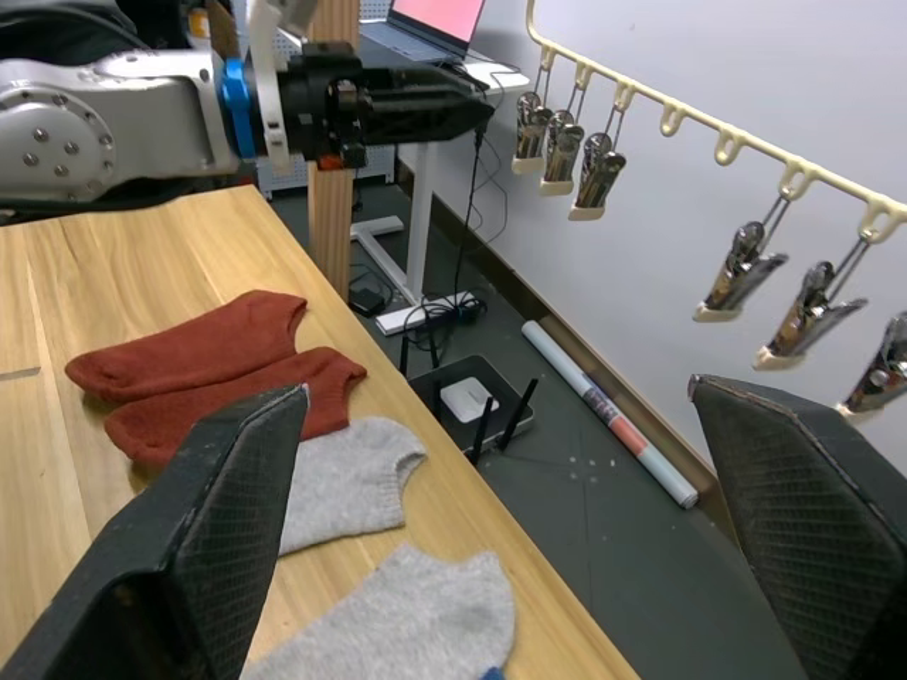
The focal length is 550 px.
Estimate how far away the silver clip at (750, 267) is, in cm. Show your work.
True size ≈ 2.3 cm
Opposite edges: (731, 250), (764, 280)
Apparent size = √((764 - 731)² + (280 - 250)²) = 45 px
Distance = focal length × true size / apparent size = 550 × 2.3 / 45 = 28.1 cm
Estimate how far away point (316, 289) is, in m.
0.547
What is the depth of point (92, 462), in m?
0.375
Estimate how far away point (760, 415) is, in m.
0.084
